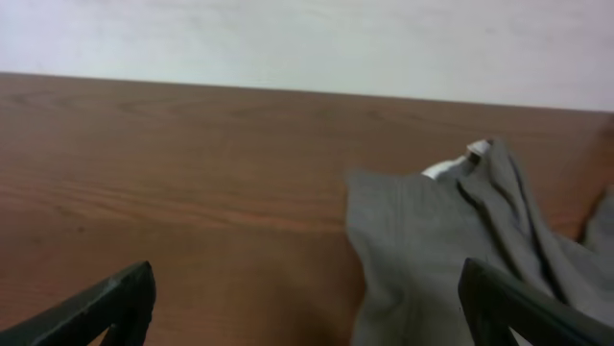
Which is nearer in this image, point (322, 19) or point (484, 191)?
point (484, 191)

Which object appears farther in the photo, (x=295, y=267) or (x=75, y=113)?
(x=75, y=113)

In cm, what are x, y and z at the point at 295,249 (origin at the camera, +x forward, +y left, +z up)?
(31.0, 0.9, -7.7)

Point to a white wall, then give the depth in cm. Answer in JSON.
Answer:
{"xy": [307, 38], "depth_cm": 52.6}

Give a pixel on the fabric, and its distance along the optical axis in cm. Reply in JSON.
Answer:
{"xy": [408, 245], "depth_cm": 32.0}

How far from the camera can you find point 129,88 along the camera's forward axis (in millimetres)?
568

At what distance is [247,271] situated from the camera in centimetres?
28.9

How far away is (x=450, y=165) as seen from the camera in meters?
0.394

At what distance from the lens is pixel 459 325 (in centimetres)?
25.8

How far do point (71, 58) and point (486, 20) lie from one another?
2.409 feet

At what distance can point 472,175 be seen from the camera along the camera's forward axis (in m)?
0.369

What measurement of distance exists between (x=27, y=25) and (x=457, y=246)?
0.763 metres

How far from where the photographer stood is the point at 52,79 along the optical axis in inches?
23.15

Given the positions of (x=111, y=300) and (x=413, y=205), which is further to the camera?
(x=413, y=205)

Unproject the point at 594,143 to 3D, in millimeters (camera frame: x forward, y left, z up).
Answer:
(492, -463, 45)

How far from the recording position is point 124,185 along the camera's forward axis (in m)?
0.371

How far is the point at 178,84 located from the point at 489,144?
527 millimetres

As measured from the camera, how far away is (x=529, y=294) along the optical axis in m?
0.072

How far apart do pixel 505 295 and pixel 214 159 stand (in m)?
0.386
